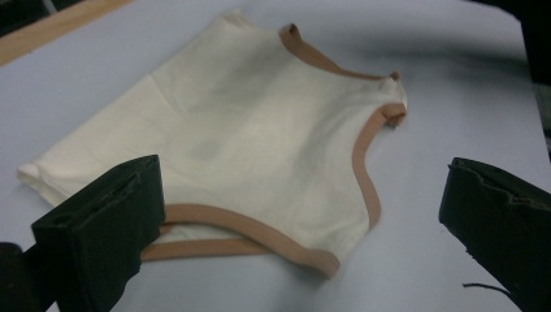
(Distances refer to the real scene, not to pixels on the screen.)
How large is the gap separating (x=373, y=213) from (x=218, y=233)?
0.10m

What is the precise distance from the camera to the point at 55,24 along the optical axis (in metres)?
0.38

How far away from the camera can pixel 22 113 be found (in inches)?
9.44

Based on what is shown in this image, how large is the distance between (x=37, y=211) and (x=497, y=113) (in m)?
0.39

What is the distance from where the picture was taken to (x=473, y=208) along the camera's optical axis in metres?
0.07

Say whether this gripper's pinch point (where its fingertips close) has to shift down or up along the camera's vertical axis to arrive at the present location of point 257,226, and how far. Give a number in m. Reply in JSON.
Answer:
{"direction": "down", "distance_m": 0.037}

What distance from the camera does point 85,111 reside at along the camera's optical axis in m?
0.24

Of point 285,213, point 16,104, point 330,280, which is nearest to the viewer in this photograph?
point 330,280

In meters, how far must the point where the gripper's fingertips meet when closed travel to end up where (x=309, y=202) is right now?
0.09

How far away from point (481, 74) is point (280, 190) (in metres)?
0.27

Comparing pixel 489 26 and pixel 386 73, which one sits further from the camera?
pixel 489 26

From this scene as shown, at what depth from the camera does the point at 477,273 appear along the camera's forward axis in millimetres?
169

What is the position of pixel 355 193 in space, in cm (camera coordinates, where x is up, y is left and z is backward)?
(-2.6, -5.7, -20.2)

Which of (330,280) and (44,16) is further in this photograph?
(44,16)

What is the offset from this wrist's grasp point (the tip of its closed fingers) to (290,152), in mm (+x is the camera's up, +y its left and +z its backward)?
(10, -2, -110)

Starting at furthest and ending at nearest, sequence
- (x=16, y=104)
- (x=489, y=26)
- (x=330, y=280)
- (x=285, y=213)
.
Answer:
(x=489, y=26) > (x=16, y=104) > (x=285, y=213) > (x=330, y=280)

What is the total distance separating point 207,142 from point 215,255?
9.3 cm

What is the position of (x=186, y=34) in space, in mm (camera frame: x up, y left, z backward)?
(144, 105, -331)

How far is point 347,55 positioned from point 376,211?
19.6cm

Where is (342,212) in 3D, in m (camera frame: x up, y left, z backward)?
(-0.038, -0.045, -0.192)

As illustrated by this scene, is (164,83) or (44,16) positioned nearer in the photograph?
(164,83)

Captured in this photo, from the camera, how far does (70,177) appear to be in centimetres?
20.1

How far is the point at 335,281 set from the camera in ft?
0.54

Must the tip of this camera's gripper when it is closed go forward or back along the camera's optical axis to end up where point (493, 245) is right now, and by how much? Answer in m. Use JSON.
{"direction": "back", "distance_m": 0.044}

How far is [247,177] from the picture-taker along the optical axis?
0.21m

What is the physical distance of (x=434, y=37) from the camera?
0.35m

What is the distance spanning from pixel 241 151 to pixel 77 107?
15.5 centimetres
